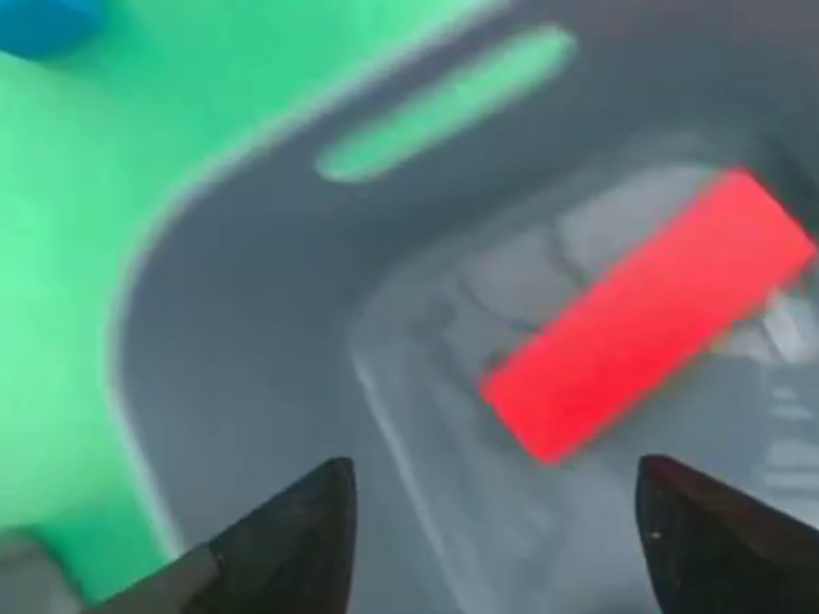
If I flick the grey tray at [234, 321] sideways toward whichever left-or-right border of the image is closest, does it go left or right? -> left
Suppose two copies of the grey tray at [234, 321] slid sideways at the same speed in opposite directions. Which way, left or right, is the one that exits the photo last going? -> right
